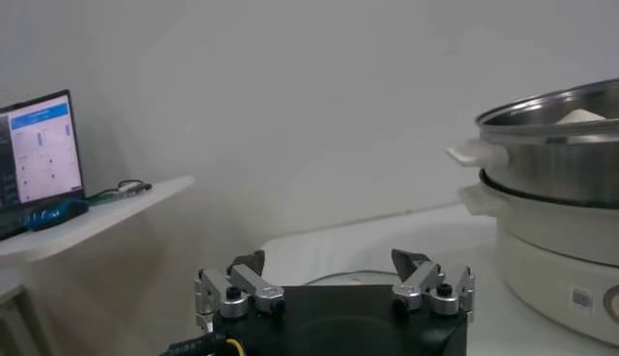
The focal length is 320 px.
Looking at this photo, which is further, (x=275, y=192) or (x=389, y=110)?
(x=275, y=192)

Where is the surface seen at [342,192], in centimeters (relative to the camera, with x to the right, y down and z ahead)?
(7.1, 2.8, 74.5)

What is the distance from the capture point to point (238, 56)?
70.5 cm

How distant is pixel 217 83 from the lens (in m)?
0.726

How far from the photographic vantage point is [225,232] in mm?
814

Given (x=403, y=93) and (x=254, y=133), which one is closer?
(x=403, y=93)

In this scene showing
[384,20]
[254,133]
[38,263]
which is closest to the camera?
[384,20]

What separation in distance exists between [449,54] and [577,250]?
18.94 inches

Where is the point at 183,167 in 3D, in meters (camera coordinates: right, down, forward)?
(-0.322, -0.033, 0.789)

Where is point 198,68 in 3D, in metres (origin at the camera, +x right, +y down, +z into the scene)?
(-0.261, -0.258, 0.724)

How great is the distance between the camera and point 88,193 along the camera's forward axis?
84.6 centimetres

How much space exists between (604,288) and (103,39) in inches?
38.57

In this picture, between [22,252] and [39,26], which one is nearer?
[22,252]

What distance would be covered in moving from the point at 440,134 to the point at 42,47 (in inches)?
38.20

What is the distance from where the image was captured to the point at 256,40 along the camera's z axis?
69.0 centimetres

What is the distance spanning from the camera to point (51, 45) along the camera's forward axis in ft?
2.516

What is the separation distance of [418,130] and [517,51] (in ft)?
0.783

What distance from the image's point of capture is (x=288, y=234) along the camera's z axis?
79.0 cm

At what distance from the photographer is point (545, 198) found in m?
0.293

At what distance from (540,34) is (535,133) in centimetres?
47.2

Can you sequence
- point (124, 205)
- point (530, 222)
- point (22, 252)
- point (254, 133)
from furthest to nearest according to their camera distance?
point (254, 133) → point (124, 205) → point (22, 252) → point (530, 222)

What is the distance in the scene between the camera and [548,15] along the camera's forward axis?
23.62 inches

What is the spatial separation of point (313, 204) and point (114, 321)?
721 mm
